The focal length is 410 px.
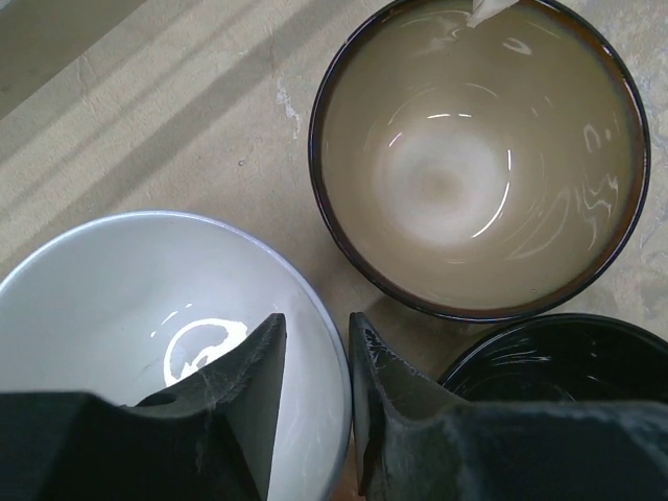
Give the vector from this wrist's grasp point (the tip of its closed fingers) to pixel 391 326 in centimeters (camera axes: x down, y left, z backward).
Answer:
(0.8, -3.3, -4.0)

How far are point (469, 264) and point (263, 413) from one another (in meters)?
0.106

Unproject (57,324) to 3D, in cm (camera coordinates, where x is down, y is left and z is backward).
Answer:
(2.3, 9.2, -13.1)

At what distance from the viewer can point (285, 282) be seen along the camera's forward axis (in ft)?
0.450

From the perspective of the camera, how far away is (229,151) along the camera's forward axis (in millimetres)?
189

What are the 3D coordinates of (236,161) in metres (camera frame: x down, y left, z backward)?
(-0.043, 0.048, -0.189)

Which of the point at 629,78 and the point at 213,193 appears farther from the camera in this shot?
the point at 213,193

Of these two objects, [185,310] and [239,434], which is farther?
[185,310]

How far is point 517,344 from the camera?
0.458 feet

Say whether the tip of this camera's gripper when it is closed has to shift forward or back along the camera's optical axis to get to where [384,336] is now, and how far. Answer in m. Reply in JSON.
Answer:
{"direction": "forward", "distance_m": 0.039}

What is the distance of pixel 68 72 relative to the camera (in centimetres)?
18.8

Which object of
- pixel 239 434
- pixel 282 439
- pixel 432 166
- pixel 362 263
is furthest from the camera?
pixel 432 166

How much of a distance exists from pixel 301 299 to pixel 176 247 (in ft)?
0.148

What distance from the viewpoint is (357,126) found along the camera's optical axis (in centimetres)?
15.0

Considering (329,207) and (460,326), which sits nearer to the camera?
(329,207)

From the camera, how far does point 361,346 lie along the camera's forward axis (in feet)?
0.356

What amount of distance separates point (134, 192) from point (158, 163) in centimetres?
1.8

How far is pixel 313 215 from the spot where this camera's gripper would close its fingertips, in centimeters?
5.9

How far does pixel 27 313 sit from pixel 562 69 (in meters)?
0.196

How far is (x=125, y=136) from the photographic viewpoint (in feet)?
0.617

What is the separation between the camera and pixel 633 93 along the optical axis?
0.435ft

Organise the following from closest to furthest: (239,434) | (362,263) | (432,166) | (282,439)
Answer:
(239,434) → (362,263) → (282,439) → (432,166)

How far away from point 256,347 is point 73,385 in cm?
8.4

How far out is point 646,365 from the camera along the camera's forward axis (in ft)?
0.457

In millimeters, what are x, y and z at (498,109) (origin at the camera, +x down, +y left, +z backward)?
(-61, -67, -170)

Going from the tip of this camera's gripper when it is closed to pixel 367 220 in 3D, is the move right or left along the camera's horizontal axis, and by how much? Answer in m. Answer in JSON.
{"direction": "right", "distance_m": 0.019}

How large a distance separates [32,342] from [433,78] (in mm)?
169
